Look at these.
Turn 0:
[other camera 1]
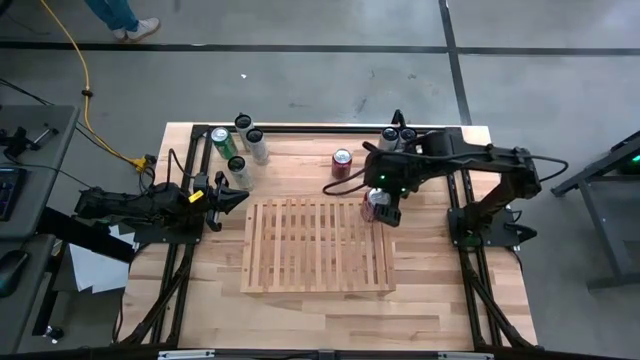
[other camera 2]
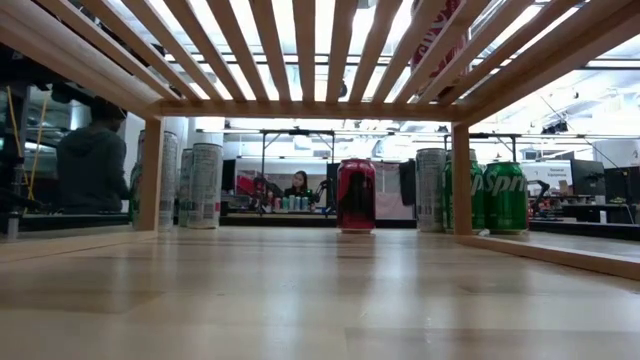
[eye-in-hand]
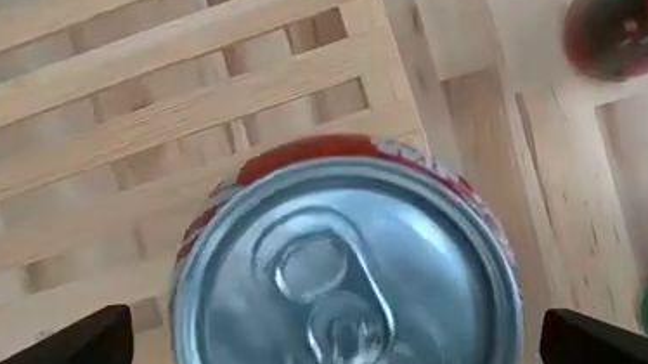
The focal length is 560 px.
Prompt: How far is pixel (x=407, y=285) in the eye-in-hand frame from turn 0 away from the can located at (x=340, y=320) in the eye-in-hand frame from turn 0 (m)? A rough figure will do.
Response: 0.01

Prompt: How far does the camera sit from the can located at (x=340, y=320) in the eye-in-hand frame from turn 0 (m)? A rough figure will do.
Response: 0.08

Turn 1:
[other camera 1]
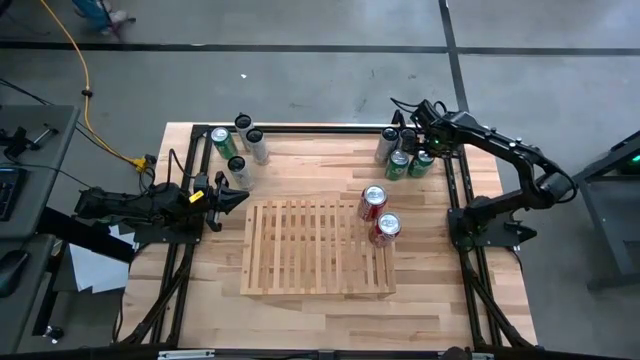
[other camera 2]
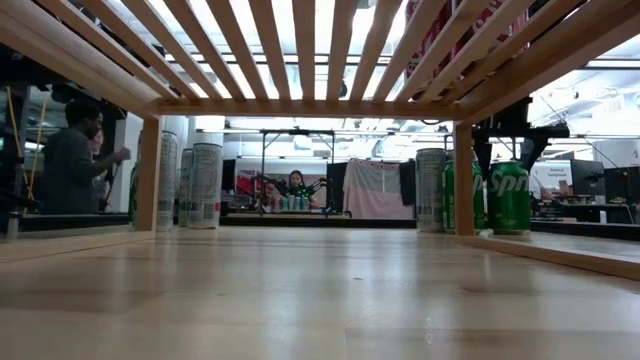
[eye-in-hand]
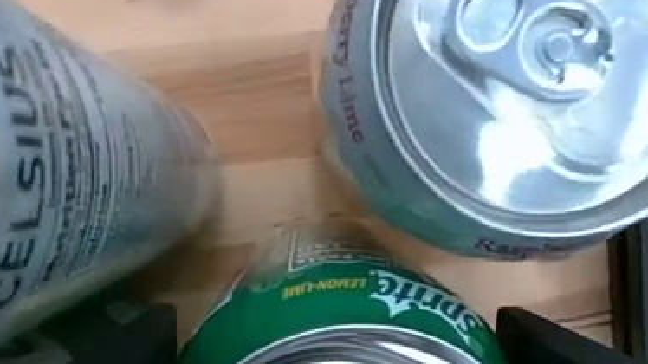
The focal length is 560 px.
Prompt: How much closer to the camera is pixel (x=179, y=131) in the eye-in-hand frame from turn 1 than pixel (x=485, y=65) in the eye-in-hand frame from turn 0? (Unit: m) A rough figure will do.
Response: 0.24

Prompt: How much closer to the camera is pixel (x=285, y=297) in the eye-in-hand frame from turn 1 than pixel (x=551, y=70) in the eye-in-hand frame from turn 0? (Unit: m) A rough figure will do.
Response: 0.29

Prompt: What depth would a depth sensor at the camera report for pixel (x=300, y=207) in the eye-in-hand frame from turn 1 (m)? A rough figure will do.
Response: 0.20

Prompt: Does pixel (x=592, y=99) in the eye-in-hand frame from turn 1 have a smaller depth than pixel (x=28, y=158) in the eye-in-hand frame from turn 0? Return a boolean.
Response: true

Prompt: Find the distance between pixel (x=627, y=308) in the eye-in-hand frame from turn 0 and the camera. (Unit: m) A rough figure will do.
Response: 0.37

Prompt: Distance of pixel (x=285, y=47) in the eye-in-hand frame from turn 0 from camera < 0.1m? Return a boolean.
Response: false

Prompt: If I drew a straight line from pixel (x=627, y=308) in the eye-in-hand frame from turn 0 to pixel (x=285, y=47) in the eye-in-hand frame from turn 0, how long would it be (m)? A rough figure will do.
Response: 0.29

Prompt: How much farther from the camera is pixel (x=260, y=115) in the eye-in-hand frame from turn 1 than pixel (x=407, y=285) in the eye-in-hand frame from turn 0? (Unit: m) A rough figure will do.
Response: 0.11

